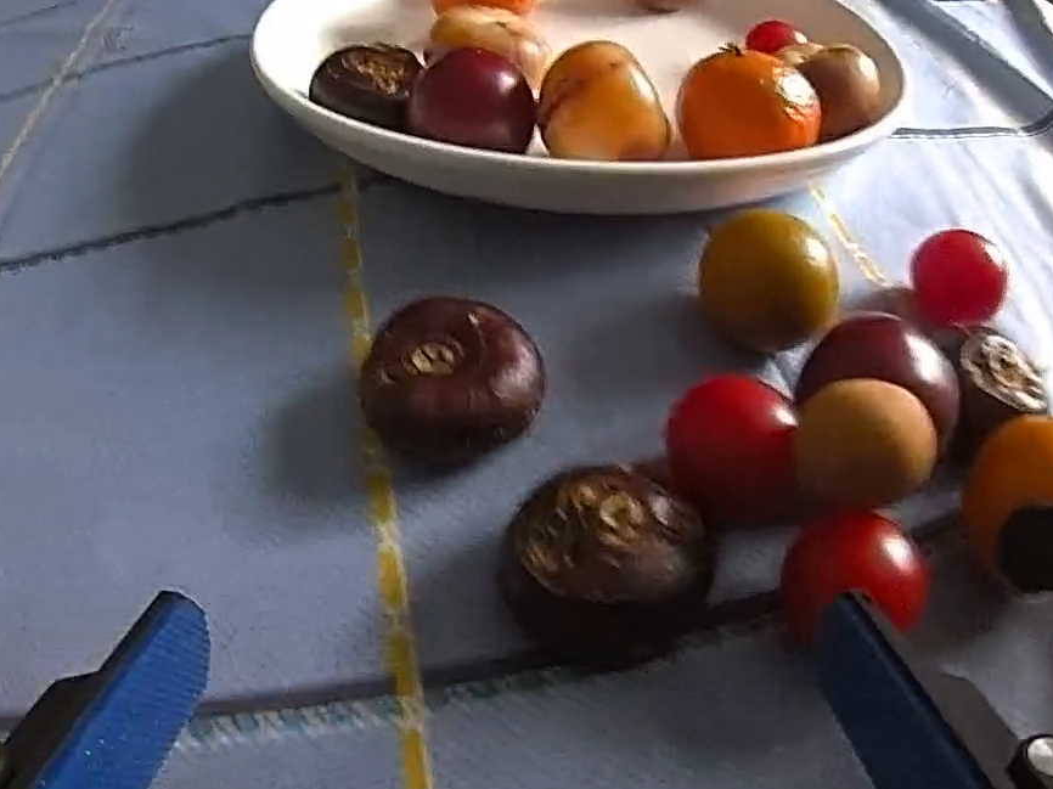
If you removed whichever of the dark brown wrinkled fruit seen at 450,378 or the orange fruit seen at 741,105 is further right in the image, which would remain?
the dark brown wrinkled fruit
Looking at a transparency of this image from its reverse side, is the blue cloth seen at 51,286 to the right or left?
right
Which way, left or right, would the dark brown wrinkled fruit seen at 450,378 travel in the picture if someone kicked it straight at the orange fruit seen at 741,105?
right
